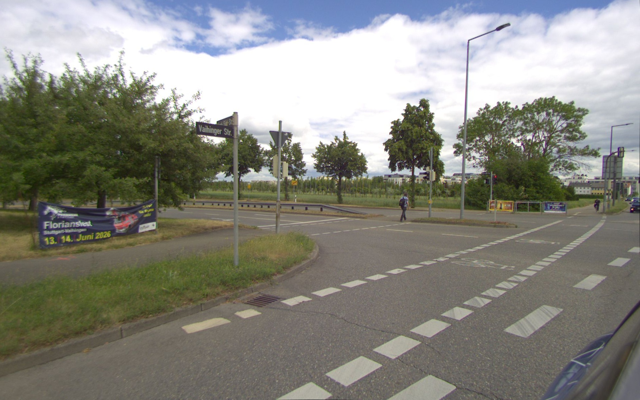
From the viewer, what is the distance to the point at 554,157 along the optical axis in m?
41.5

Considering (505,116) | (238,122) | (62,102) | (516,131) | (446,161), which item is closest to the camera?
(238,122)

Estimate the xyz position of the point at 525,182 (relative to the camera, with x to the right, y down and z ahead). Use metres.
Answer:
(21.63, -1.33, 34.04)

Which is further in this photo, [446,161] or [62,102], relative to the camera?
[446,161]

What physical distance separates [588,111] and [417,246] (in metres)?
38.6

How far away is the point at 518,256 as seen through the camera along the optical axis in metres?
8.44

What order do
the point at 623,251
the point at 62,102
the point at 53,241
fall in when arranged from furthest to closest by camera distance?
the point at 62,102 → the point at 623,251 → the point at 53,241

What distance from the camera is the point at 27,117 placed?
40.5 feet

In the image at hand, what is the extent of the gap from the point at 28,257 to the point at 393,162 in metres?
32.8

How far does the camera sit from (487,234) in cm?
1349

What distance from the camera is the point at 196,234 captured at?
13.1 meters

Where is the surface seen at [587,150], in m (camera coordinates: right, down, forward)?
(32.00, -5.22, 38.96)

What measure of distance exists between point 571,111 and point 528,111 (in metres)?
4.18

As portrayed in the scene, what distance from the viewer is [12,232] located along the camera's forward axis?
32.9ft

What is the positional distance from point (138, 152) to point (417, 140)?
90.3 ft

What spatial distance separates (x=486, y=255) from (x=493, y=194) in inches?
1174

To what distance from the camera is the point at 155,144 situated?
10562mm

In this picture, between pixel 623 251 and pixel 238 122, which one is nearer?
pixel 238 122

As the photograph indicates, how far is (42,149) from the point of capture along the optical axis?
9717 mm

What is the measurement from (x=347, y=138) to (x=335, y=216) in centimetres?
1917

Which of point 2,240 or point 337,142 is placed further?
point 337,142

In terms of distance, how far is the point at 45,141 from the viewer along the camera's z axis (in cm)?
974

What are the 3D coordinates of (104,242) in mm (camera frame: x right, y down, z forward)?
(-5560, 1182, 8704)
